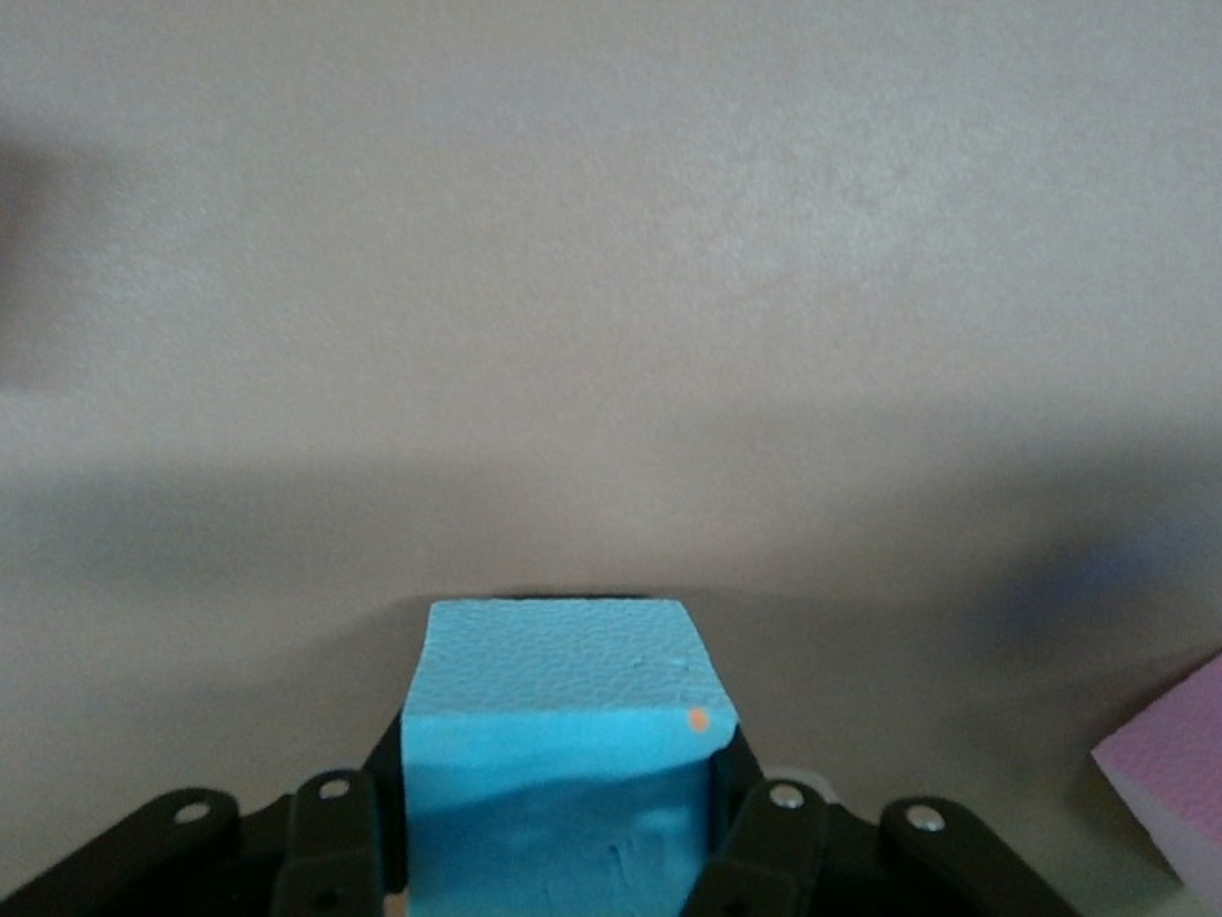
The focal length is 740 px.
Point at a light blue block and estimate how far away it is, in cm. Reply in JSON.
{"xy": [566, 721], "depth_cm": 12.4}
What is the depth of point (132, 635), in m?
0.19
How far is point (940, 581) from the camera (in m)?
0.21
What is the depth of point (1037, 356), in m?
0.20
